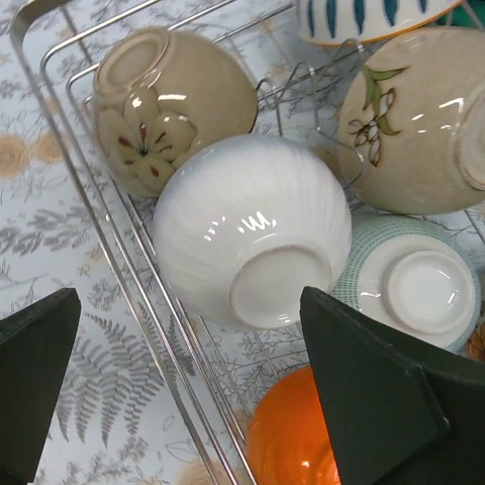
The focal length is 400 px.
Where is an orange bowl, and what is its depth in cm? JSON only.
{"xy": [289, 452], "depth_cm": 22.9}
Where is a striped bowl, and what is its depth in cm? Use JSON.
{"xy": [329, 22], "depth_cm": 24.6}
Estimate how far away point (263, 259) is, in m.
0.187
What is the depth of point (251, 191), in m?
0.190
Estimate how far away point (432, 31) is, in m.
0.221
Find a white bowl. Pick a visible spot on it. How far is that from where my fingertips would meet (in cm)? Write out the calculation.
Where the fingertips would meet: at (188, 298), depth ≈ 14.9 cm
White bowl: at (254, 217), depth ≈ 18.6 cm
Forward = object depth - fingertip depth = 18.6 - 14.9 = 3.7 cm
Right of the fingertips ≈ 3.0 cm
Down from the fingertips ≈ -3.3 cm
Total distance = √(forward² + right² + down²) = √(3.7² + 3.0² + (-3.3)²) = 5.8 cm
